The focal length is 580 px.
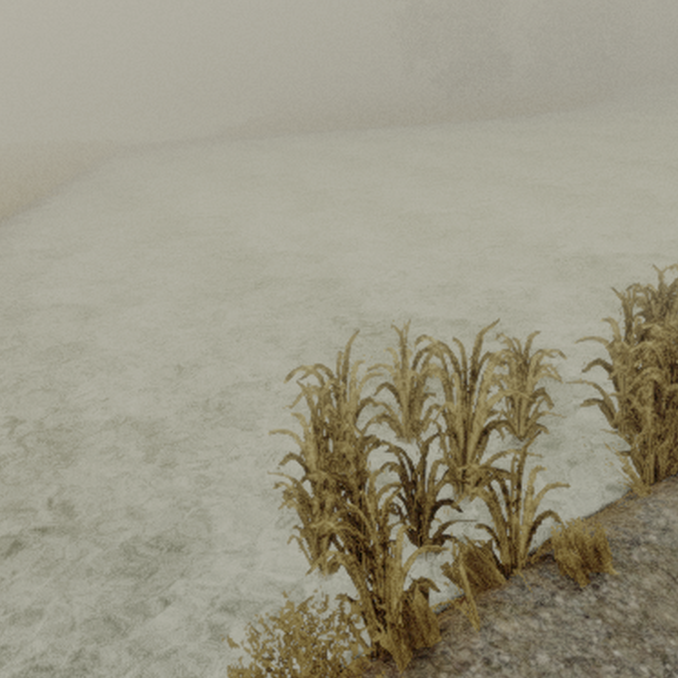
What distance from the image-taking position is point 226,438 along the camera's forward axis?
23.7ft

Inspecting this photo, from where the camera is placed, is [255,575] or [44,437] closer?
[255,575]

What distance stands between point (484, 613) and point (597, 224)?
1297 centimetres

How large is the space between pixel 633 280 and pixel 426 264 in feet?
12.7

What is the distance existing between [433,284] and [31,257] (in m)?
10.5

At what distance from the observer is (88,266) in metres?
13.7

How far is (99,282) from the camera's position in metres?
12.6

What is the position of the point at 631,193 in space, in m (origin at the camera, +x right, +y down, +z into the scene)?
(8.36, -4.31, 17.70)

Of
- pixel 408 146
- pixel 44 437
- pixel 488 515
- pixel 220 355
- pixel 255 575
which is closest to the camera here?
pixel 255 575

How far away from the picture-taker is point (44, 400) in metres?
8.09

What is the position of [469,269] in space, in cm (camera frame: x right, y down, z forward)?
(265, -149, 1245)

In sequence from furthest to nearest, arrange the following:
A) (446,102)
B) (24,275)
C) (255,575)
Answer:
(446,102) > (24,275) > (255,575)

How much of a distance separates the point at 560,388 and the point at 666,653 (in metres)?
4.53

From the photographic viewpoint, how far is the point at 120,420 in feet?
25.0

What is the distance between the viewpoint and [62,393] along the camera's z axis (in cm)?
827

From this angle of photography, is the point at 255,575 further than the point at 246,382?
No

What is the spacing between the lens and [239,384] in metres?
8.40

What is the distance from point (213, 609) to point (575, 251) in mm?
11044

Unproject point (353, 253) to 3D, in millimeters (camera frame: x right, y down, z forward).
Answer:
(285, -2083, 13882)

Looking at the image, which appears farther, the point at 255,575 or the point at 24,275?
the point at 24,275

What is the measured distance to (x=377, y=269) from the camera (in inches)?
501
